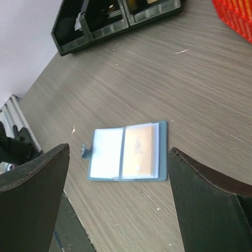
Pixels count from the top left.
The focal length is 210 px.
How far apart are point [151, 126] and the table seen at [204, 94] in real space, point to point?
About 10.2 centimetres
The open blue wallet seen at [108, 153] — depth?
About 38.1 centimetres
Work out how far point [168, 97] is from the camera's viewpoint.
About 37.8 centimetres
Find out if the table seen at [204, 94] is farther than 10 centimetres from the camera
Yep
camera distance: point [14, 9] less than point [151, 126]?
Nope
